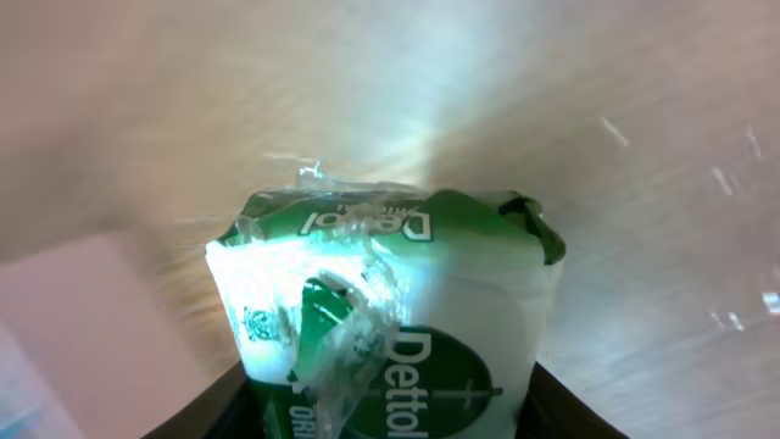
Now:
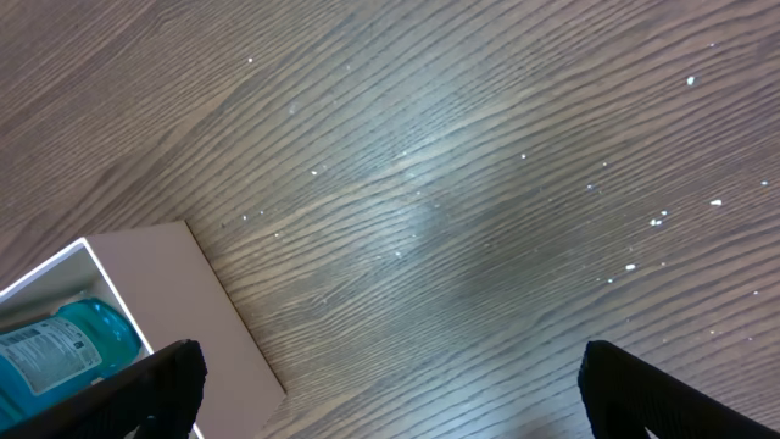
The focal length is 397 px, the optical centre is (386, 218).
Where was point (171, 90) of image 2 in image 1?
[112, 42]
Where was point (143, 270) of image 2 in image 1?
[79, 306]
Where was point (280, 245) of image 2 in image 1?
hidden
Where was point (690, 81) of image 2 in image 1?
out of view
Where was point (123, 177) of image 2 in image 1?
[67, 162]
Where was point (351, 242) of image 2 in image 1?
hidden
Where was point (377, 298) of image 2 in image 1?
hidden
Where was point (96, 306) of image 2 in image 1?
hidden
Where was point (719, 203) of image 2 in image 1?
out of view
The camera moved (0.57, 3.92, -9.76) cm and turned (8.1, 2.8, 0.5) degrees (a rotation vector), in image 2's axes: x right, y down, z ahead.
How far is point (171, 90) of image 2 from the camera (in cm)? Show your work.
Same point in image 1: (112, 42)
Lens distortion: small
Without the rotation = (112, 42) rotated by (-8.1, -2.8, -0.5) degrees = (96, 103)
Parallax in x = 96 - 171 = -75 px
Pixels from centre = 96 - 386 = -290 px
Depth = (focal length × move right - pixels from centre × move ahead) / parallax = (397 × 0.57 - (-290) × (-9.76)) / (-75) = (226.29 - 2830.4) / (-75) = -2604.11 / (-75) = 34.7 cm
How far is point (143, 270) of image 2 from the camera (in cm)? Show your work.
Same point in image 1: (79, 306)
Lens distortion: small
Without the rotation = (79, 306) rotated by (-8.1, -2.8, -0.5) degrees = (33, 375)
Parallax in x = 33 - 143 = -110 px
Pixels from centre = 33 - 386 = -353 px
Depth = (focal length × move right - pixels from centre × move ahead) / parallax = (397 × 0.57 - (-353) × (-9.76)) / (-110) = (226.29 - 3445.28) / (-110) = -3218.99 / (-110) = 29.3 cm
